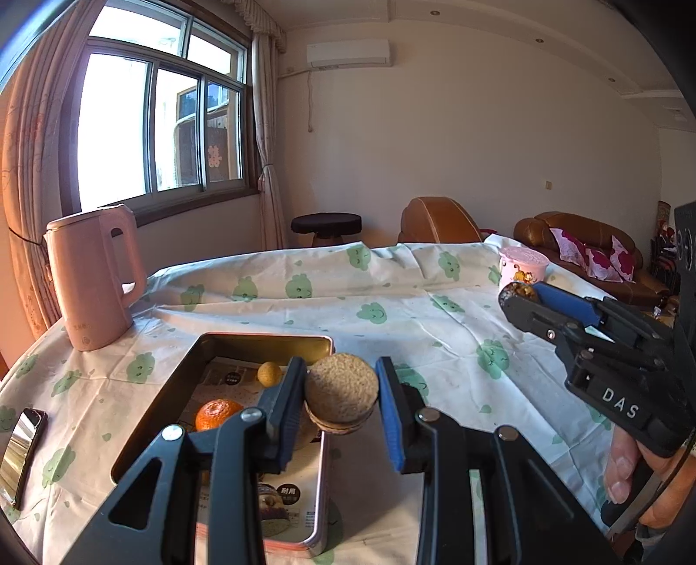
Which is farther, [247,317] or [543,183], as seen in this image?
[543,183]

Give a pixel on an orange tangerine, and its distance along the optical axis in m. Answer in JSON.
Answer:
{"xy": [217, 413], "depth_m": 0.178}

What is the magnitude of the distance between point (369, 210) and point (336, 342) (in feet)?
7.561

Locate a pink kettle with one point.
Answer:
[94, 278]

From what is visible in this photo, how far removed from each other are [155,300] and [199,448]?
1.447ft

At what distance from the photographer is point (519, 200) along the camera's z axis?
209.3 cm

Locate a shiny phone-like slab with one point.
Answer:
(19, 448)

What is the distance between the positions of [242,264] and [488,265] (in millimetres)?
485

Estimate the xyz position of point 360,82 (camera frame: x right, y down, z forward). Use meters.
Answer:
(0.187, -2.017, 1.892)

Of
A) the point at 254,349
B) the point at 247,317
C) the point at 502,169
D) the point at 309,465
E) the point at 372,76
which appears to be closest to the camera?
the point at 309,465

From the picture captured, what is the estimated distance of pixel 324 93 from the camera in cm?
198.7

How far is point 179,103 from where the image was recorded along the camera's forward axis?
1.147 meters

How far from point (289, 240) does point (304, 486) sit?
2.446 metres

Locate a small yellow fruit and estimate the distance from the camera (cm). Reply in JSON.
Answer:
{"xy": [269, 373], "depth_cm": 24.4}

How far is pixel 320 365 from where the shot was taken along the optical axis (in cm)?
11.0

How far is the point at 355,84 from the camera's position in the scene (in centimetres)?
190.5

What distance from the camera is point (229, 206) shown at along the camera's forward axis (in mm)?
1776

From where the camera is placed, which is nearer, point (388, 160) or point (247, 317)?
point (247, 317)

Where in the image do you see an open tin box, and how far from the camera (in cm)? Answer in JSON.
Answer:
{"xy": [191, 369], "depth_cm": 23.6}

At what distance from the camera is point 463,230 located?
126.2 cm

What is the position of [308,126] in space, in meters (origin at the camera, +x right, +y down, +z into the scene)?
(-0.305, -1.641, 2.156)

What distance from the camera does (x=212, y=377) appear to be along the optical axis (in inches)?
10.16
